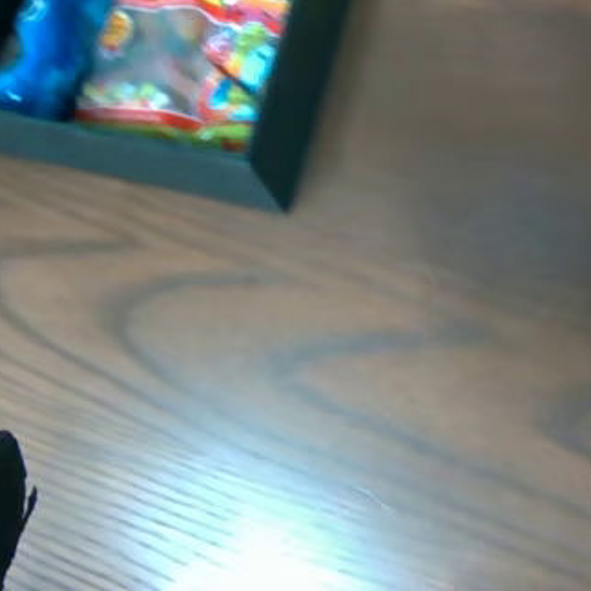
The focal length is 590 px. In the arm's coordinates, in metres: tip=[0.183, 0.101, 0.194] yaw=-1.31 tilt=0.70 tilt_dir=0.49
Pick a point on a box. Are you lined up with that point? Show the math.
Box: at (248, 177)
Spot straight below the gripper: (381, 433)
Gap right in the picture ≈ -0.054 m
Gap up in the picture ≈ 0.114 m
Picture right, in the arm's axes = (cos(yaw), sin(yaw)) = (cos(-1.31), sin(-1.31)) = (0.258, -0.966)
Picture up, in the arm's axes = (-sin(yaw), cos(yaw)) = (0.966, 0.258)
Move = gap right · picture right + gap up · picture up = -0.054 · (0.258, -0.966) + 0.114 · (0.966, 0.258) = (0.096, 0.082) m
New position = tip + move = (0.183, 0.101) + (0.096, 0.082) = (0.279, 0.183) m
Length of the move = √(0.096² + 0.082²) = 0.126 m
Lined up (within 0.02 m)? 0.126 ≥ 0.02, so no
